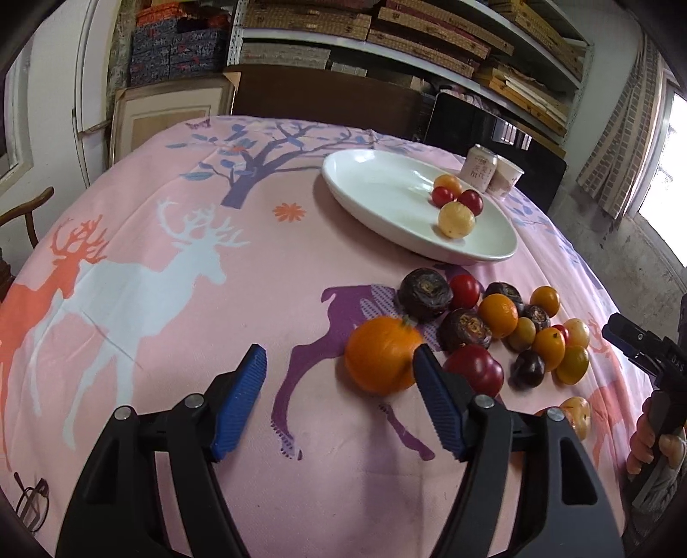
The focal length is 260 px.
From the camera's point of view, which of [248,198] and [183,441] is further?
[248,198]

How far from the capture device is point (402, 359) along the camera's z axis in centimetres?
12.7

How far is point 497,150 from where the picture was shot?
1029 mm

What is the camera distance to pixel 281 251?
0.213 m

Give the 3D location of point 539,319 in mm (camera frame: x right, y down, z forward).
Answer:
(192, 35, 199)

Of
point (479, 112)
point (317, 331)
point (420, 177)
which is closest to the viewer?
point (317, 331)

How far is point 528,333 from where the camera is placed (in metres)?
0.177

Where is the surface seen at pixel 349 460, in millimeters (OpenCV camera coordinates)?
(5, 92, 115)

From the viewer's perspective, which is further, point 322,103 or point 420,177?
point 322,103

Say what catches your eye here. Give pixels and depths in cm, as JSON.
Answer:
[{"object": "bench", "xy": [179, 241], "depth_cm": 19.2}, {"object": "white plate", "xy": [377, 192], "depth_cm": 31.6}, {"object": "large orange", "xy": [381, 361], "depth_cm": 12.6}]

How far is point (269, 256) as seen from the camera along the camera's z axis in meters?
0.206

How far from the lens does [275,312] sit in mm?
171

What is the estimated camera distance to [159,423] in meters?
0.064

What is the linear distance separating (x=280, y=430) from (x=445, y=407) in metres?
0.086

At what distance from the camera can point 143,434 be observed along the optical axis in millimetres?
57

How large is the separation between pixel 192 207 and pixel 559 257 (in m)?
0.541

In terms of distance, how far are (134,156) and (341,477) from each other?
46.8 cm

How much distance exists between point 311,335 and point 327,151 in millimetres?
344
